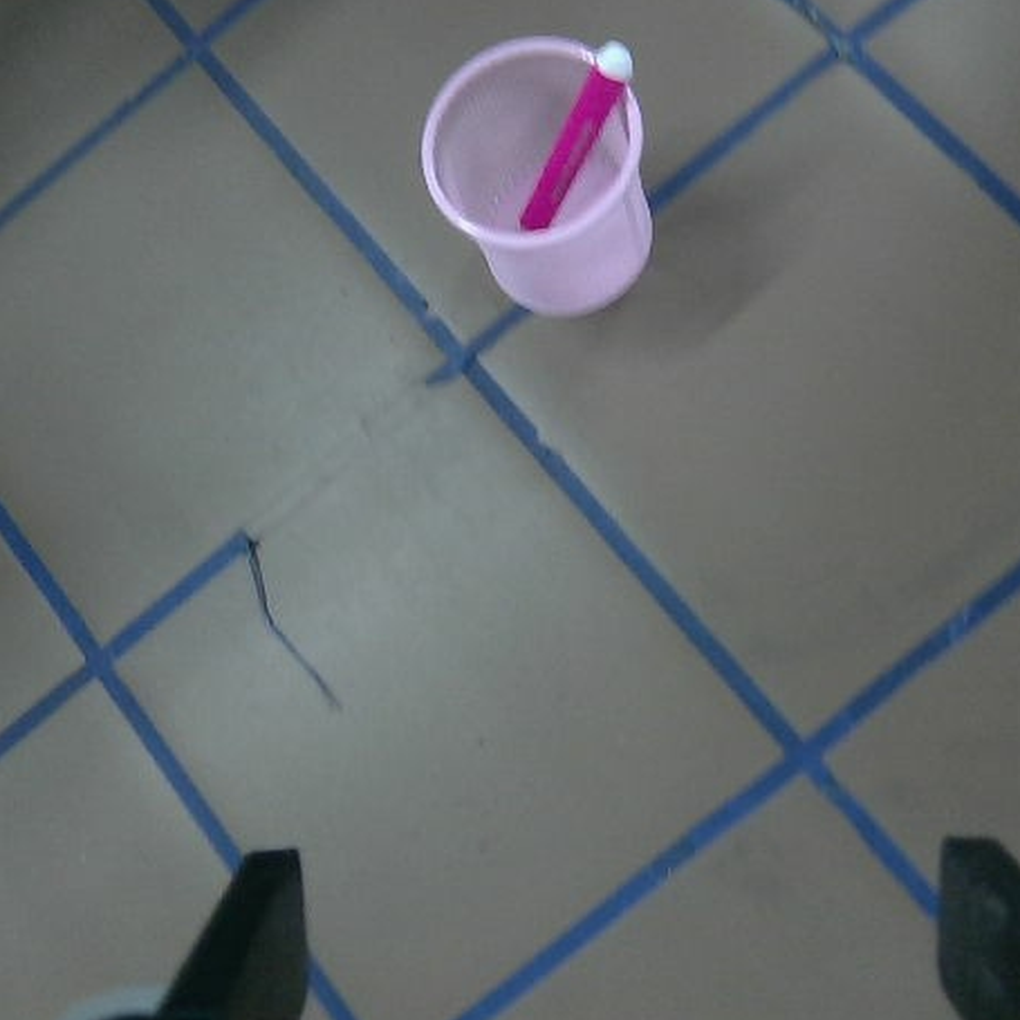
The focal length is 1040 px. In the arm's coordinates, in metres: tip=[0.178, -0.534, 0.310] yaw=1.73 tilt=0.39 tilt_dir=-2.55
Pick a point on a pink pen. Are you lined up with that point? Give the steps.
Pink pen: at (610, 75)
Where the gripper would land: (693, 785)
Offset right in the image ≈ -0.010 m
Offset up in the image ≈ 0.260 m
Image right, in the arm's axes = (cos(yaw), sin(yaw)) = (cos(1.73), sin(1.73)) = (-0.159, 0.987)
Image up, in the arm's axes = (-sin(yaw), cos(yaw)) = (-0.987, -0.159)
Move = offset right * image right + offset up * image up = -0.010 * (-0.159, 0.987) + 0.260 * (-0.987, -0.159) = (-0.255, -0.051) m
New position = tip + move = (0.178, -0.534) + (-0.255, -0.051) = (-0.077, -0.585) m
Length of the move = sqrt((-0.255)^2 + (-0.051)^2) = 0.260 m
Lined up (within 0.02 m)? 0.260 >= 0.02, so no
